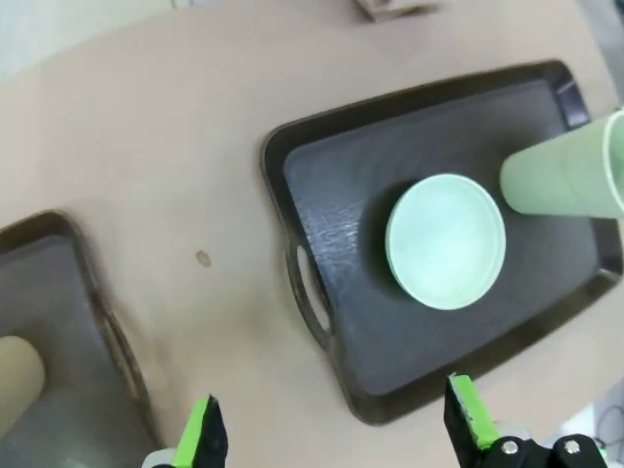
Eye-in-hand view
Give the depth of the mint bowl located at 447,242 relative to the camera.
Approx. 39.0 cm

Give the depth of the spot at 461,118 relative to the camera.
Approx. 43.6 cm

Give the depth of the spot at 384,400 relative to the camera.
Approx. 38.3 cm

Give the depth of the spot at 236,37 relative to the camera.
Approx. 36.3 cm

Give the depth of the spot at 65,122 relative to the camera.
Approx. 31.4 cm

